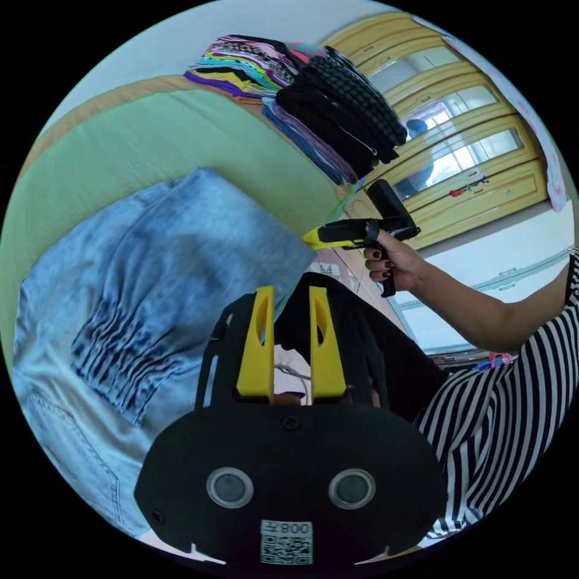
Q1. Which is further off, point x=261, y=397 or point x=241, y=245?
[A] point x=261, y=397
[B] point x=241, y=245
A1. [B] point x=241, y=245

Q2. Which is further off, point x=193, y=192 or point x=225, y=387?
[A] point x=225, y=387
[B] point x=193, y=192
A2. [B] point x=193, y=192

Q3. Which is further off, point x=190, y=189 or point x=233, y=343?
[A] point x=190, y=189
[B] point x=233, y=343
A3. [A] point x=190, y=189

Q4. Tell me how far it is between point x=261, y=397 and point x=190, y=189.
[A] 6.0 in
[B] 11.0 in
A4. [B] 11.0 in

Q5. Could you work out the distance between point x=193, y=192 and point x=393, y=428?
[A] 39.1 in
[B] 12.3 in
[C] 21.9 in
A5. [B] 12.3 in

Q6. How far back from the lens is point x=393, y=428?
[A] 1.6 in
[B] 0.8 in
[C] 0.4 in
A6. [A] 1.6 in

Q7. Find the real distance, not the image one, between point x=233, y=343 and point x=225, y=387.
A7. 0.9 in

